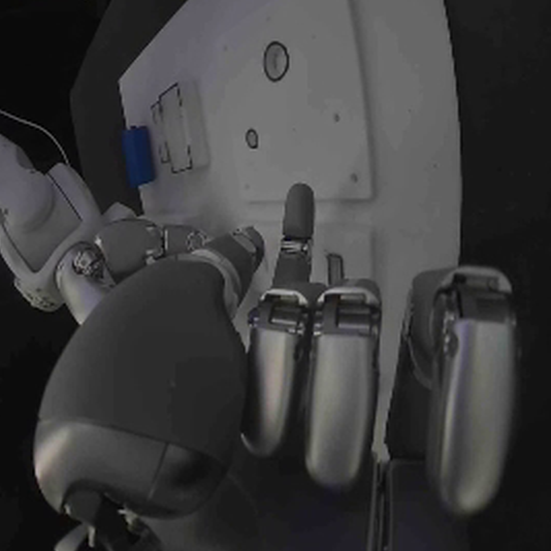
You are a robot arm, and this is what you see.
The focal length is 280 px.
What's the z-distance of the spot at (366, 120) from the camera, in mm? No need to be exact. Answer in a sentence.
From the viewpoint of this photo, the spot at (366, 120) is 146 mm away.
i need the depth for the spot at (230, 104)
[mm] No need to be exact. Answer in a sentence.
From the lens, the spot at (230, 104) is about 201 mm away.
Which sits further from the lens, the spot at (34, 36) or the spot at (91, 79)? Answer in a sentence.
Out of the spot at (91, 79) and the spot at (34, 36), the one further from the camera is the spot at (34, 36).
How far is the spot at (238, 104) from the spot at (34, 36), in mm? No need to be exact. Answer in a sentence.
As the crow flies, the spot at (238, 104) to the spot at (34, 36) is 1225 mm.
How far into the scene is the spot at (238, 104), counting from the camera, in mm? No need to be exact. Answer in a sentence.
By my estimate, the spot at (238, 104) is 196 mm from the camera.
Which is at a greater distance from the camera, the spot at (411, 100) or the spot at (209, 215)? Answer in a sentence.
Of the spot at (411, 100) and the spot at (209, 215), the more distant from the viewpoint is the spot at (209, 215).
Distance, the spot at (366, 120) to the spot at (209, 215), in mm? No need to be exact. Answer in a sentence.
The 3D distance between the spot at (366, 120) and the spot at (209, 215) comes to 172 mm.
